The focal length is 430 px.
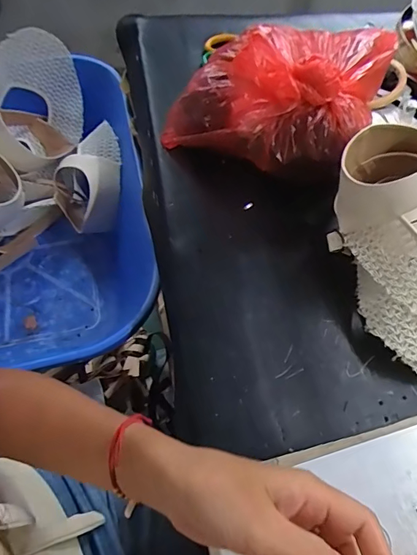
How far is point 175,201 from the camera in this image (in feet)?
1.763

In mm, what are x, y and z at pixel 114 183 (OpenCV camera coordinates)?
(-152, -152, 703)

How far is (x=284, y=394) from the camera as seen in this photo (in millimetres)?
424

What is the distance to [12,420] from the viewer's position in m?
0.324

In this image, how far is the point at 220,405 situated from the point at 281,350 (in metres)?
0.086

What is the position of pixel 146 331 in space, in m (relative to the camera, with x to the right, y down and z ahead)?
(-0.161, 0.142, 1.134)

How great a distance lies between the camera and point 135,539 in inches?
18.57

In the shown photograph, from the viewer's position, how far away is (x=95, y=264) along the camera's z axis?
755mm

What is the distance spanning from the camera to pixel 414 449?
361 millimetres

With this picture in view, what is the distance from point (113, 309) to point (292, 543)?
21.70 inches

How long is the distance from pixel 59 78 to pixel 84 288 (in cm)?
40.2

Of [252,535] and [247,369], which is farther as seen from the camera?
[247,369]

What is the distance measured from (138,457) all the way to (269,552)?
0.090 meters

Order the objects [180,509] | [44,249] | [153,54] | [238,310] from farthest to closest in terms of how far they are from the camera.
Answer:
1. [44,249]
2. [153,54]
3. [238,310]
4. [180,509]

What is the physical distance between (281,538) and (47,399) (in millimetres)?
195

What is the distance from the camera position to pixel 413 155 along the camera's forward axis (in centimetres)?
47.2

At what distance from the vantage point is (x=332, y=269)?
0.497m

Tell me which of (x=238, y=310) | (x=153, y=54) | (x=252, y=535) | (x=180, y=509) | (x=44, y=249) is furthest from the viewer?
(x=44, y=249)

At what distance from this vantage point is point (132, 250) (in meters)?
0.710

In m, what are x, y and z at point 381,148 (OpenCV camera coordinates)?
(0.190, -0.142, 0.469)

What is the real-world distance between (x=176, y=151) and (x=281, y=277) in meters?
0.223

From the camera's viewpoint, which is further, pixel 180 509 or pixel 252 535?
pixel 180 509
